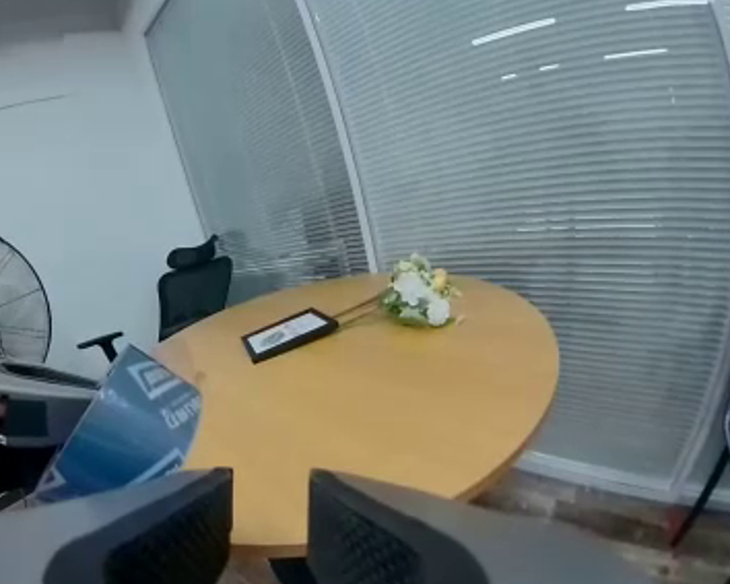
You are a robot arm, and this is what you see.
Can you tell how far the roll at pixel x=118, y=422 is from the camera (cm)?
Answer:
I'd estimate 8.6 centimeters.
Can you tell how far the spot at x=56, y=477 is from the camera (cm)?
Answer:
I'd estimate 6.7 centimeters.
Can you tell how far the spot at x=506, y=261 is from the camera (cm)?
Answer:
I'd estimate 90.8 centimeters.
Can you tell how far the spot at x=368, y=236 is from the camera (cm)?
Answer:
I'd estimate 109.8 centimeters.
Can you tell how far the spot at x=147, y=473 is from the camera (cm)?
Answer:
I'd estimate 8.9 centimeters.
